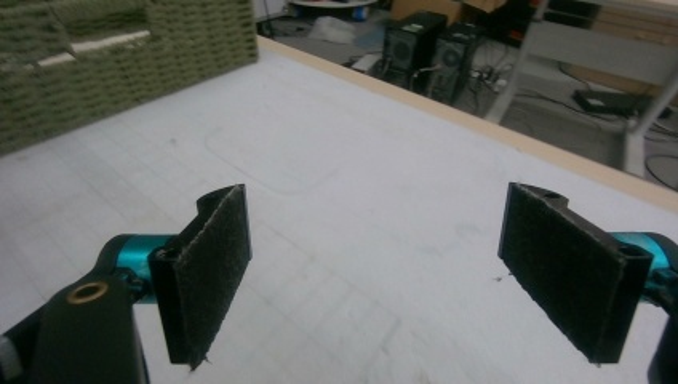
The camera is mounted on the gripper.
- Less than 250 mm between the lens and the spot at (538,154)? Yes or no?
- No
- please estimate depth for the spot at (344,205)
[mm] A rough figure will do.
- 312 mm or so.
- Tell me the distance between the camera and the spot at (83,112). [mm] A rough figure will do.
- The camera is 374 mm from the spot at (83,112).
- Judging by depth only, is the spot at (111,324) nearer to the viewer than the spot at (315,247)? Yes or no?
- Yes
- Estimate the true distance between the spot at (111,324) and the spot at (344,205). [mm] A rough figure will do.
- 264 mm or so.
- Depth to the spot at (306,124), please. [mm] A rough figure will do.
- 409 mm.
